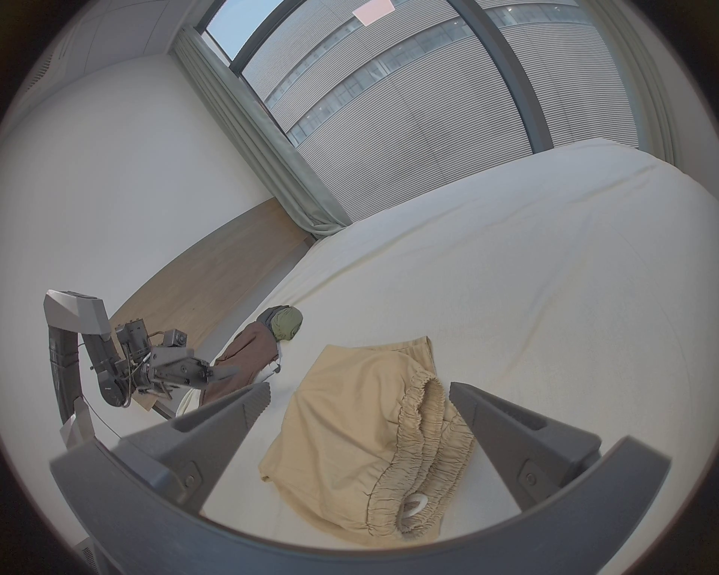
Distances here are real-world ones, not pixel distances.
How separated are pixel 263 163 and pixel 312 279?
0.951 metres

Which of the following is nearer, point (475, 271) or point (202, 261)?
point (475, 271)

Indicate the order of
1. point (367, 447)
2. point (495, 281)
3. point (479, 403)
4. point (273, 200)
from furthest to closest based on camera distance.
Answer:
point (273, 200) → point (495, 281) → point (367, 447) → point (479, 403)

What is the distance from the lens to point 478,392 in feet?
0.237

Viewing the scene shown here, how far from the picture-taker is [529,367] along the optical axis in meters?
0.162

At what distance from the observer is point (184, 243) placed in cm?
79.3

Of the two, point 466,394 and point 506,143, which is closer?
point 466,394

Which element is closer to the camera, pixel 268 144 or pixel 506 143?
pixel 506 143

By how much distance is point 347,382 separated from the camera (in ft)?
0.822

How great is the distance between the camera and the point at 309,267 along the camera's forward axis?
38.35 inches

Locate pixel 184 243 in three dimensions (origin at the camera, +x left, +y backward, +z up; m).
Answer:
(0.912, -0.794, 0.235)

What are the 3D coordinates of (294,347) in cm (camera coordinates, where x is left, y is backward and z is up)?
(16.6, -48.0, -15.4)

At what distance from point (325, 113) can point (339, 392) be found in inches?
56.84

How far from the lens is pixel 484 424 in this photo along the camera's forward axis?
0.194ft

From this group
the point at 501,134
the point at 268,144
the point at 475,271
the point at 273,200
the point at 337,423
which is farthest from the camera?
the point at 273,200

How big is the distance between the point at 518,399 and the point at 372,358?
187mm

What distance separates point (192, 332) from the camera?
2.421 ft

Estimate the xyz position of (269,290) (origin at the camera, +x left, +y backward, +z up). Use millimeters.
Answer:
(529, -1097, -12)

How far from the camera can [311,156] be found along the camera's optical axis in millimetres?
1162

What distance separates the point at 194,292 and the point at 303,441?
964 millimetres

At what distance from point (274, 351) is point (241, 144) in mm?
1409

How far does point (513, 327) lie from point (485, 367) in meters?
0.067

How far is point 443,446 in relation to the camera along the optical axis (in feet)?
0.476
